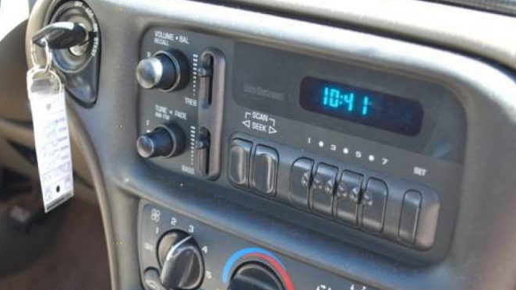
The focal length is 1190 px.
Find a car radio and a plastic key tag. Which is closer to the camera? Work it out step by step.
Car radio: pixel (307, 137), depth ≈ 62.4 cm
Plastic key tag: pixel (50, 132), depth ≈ 73.7 cm
Depths: 62.4 < 73.7
Closer to the camera: car radio
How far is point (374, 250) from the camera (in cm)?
62.3
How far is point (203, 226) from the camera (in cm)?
69.8
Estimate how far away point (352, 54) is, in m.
0.594
